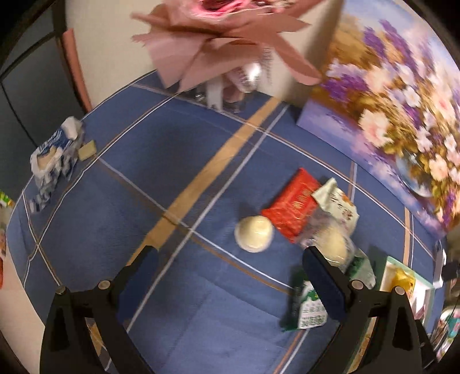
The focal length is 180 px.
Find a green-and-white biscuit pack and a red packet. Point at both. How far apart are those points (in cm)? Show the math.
Green-and-white biscuit pack: at (310, 308), depth ≈ 15.8 cm
Red packet: at (293, 203), depth ≈ 23.6 cm
Gap across the image ≈ 11.9 cm
Depth gap = 23.6 − 15.8 = 7.8 cm
Total distance = √(gap across the image² + depth gap²) = √(11.9² + 7.8²) = 14.2 cm
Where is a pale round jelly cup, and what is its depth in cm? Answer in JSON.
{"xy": [254, 234], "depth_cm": 19.2}
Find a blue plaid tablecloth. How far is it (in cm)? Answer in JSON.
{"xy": [120, 219], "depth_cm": 21.1}
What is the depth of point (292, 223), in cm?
22.1
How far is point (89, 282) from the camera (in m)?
0.162
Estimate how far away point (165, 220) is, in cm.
21.8
